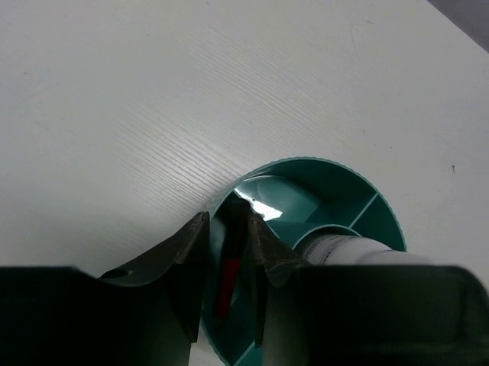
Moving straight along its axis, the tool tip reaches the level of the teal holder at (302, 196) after 0.08 meters.
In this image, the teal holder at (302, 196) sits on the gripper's right.
